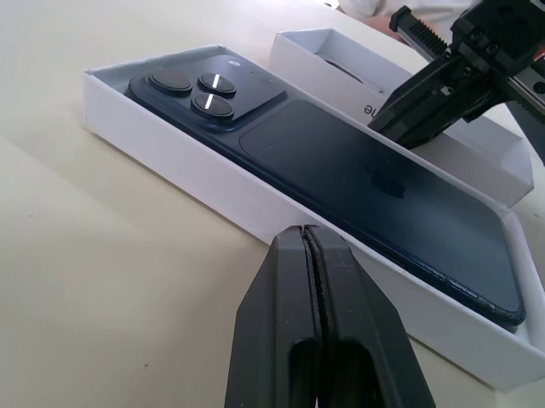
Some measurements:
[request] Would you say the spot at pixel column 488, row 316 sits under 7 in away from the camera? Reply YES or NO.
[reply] YES
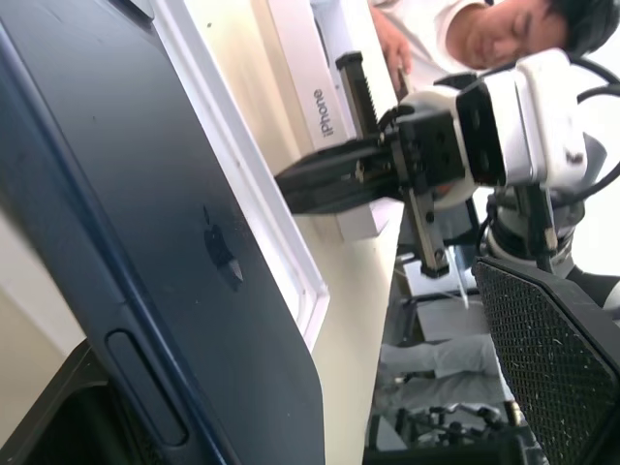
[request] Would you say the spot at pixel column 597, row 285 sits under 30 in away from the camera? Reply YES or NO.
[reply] YES
